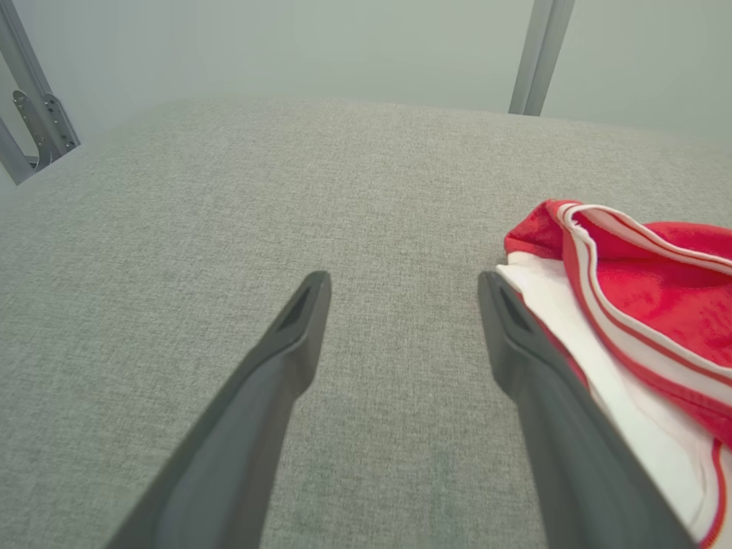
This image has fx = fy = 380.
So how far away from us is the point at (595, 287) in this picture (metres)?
0.149
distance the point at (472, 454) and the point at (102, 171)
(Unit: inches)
13.4
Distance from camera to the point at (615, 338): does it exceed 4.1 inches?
Yes
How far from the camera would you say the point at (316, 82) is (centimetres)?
72.9
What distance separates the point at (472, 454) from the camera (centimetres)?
15.3
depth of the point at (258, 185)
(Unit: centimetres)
27.9
